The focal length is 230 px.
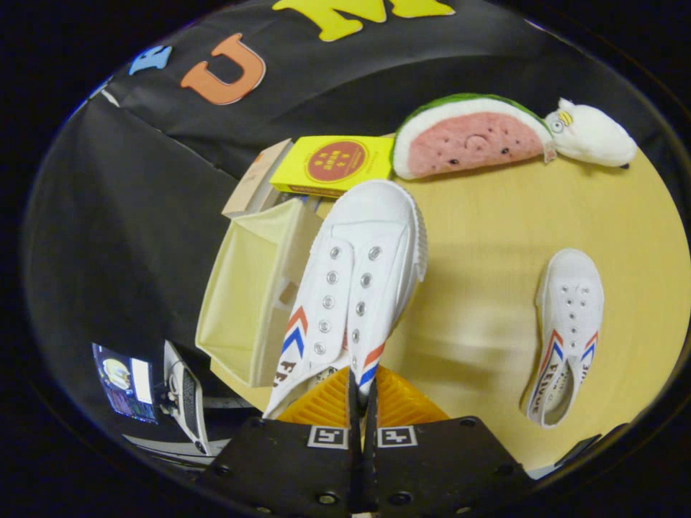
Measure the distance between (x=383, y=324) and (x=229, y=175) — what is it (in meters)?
1.07

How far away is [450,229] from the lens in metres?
0.33

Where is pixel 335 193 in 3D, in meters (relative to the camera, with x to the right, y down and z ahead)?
(-0.023, -0.150, 0.447)

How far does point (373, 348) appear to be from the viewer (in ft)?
0.35

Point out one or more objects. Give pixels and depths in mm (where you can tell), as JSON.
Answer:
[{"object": "open cream fabric box", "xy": [246, 302], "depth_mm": 418}, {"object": "white canvas shoe", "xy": [354, 288]}]

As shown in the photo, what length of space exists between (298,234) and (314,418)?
0.24 m

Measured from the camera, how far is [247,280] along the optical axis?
0.43 meters

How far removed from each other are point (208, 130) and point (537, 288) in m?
1.06

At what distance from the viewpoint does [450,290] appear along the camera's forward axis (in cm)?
29.3

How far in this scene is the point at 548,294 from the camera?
0.611 ft

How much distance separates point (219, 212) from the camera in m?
0.91

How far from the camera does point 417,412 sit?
0.251ft

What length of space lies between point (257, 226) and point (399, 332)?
0.31 meters

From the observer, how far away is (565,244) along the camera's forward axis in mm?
211

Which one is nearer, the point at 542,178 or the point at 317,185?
the point at 542,178

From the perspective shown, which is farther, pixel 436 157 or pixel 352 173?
pixel 352 173

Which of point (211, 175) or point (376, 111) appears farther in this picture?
point (211, 175)

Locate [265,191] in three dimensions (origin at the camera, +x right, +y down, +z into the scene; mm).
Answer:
(-200, -191, 530)
